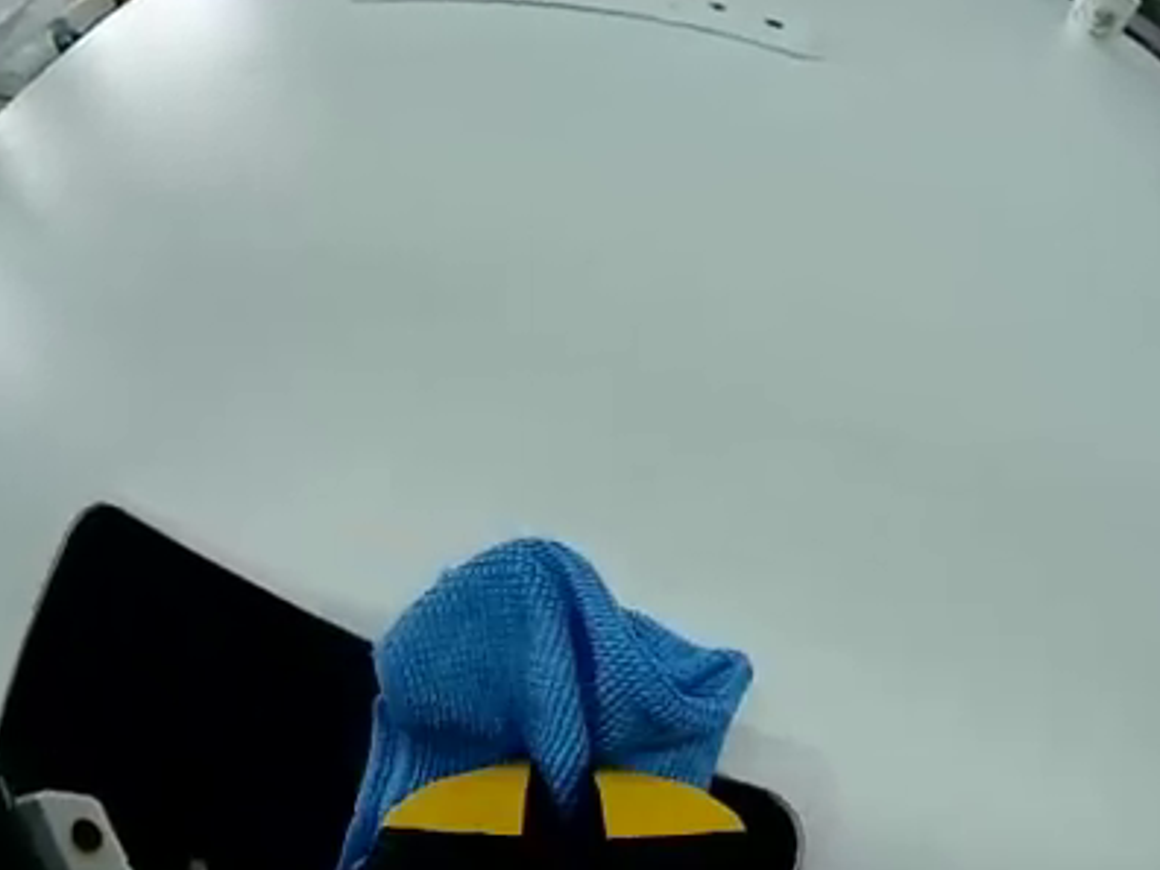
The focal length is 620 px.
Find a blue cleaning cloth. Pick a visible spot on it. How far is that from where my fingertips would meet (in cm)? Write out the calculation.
Where the fingertips would meet: pixel (579, 743), depth ≈ 12.8 cm
Blue cleaning cloth: pixel (517, 660), depth ≈ 10.3 cm
Forward = object depth - fingertip depth = 10.3 - 12.8 = -2.5 cm
Right of the fingertips ≈ -1.3 cm
Down from the fingertips ≈ -2.7 cm
Distance = √(forward² + right² + down²) = √((-2.5)² + (-1.3)² + (-2.7)²) = 3.9 cm
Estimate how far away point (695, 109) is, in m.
0.209
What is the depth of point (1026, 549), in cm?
13.5
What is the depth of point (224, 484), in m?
0.161
